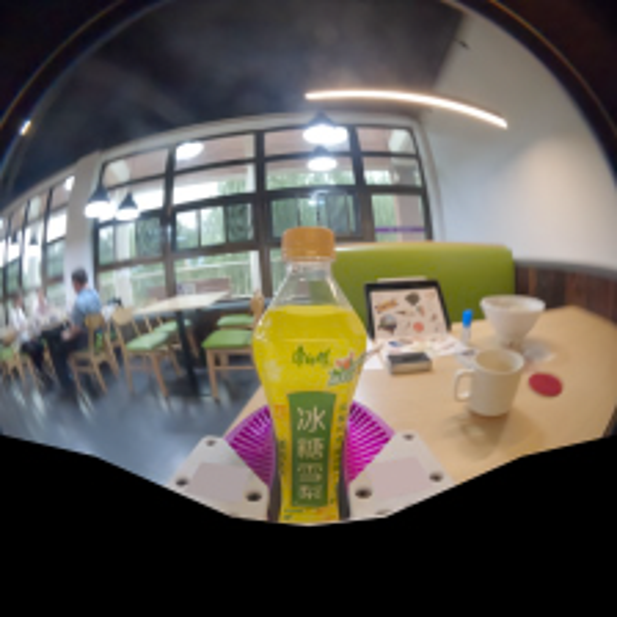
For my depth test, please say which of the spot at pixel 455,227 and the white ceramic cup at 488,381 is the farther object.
The spot at pixel 455,227
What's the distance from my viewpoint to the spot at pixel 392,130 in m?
2.70 m
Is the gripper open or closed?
The gripper is closed around a bottle.
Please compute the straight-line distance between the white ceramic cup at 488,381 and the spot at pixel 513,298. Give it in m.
0.49 m
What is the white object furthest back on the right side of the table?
It is a white bowl.
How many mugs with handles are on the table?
There is one mug with a handle.
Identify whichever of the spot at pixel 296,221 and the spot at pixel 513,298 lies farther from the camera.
The spot at pixel 296,221
